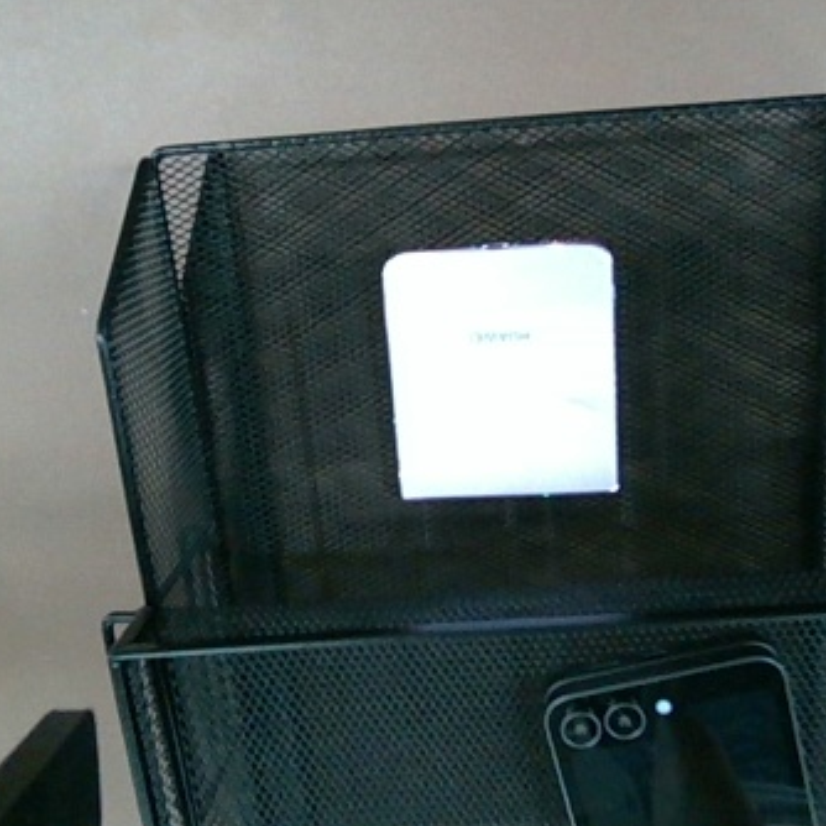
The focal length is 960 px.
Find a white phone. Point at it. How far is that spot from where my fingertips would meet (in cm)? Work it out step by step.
Where the fingertips would meet: pixel (385, 740), depth ≈ 16.4 cm
White phone: pixel (500, 372), depth ≈ 31.2 cm
Ahead = object depth - fingertip depth = 31.2 - 16.4 = 14.8 cm
Right of the fingertips ≈ 2.8 cm
Down from the fingertips ≈ -6.6 cm
Straight-line distance = √(ahead² + right² + down²) = √(14.8² + 2.8² + (-6.6)²) = 16.4 cm
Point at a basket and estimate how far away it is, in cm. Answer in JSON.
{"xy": [233, 537], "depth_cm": 37.1}
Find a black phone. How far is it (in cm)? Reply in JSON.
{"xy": [614, 785], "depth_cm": 28.6}
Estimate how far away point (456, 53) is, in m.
0.37
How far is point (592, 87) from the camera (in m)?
0.37
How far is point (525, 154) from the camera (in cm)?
37.4
